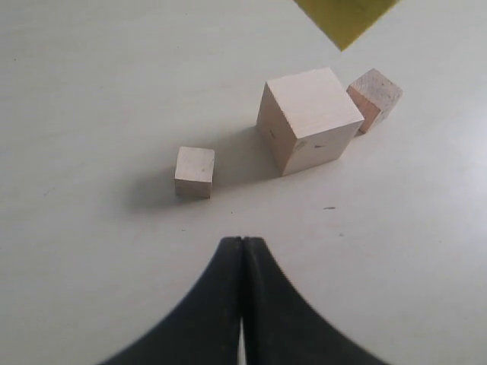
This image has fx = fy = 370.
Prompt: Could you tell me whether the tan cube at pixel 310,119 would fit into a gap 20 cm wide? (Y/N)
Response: Y

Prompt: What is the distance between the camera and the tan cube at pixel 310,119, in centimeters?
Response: 38

